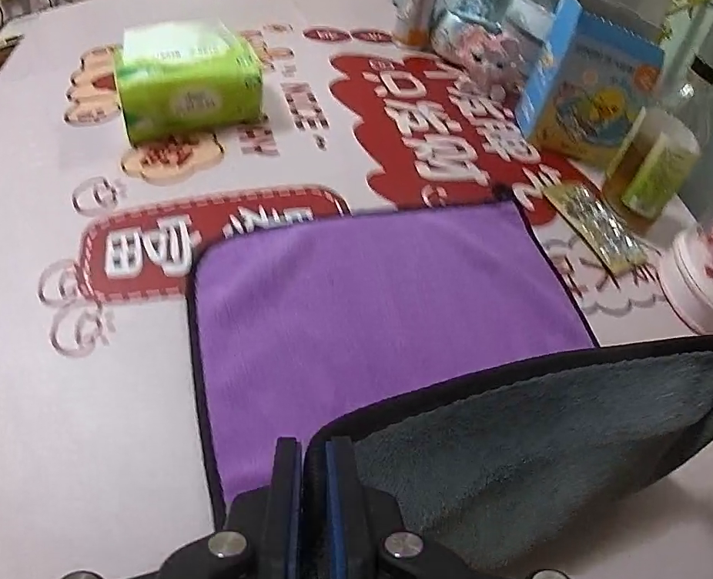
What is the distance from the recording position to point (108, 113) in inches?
16.91

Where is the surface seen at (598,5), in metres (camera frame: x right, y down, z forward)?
(0.256, -0.295, 0.378)

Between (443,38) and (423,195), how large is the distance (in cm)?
31.5

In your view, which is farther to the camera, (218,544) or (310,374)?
(310,374)

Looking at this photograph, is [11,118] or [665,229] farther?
[665,229]

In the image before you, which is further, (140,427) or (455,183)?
(455,183)

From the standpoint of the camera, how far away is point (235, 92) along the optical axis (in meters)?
0.403

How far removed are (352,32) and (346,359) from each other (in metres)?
0.536

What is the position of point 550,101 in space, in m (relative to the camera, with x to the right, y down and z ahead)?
(0.215, -0.207, 0.460)

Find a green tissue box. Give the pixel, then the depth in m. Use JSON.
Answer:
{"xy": [188, 89], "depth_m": 0.381}

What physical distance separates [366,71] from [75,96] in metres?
0.350

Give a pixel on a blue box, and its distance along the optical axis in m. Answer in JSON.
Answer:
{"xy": [584, 81], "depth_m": 0.433}

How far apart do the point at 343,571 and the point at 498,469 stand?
0.333ft

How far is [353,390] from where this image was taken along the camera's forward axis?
282 mm

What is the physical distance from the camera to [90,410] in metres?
0.246

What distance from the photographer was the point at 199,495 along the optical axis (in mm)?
230

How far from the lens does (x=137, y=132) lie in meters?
0.390

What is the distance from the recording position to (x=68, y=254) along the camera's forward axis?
31.3 centimetres

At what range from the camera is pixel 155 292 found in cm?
30.6
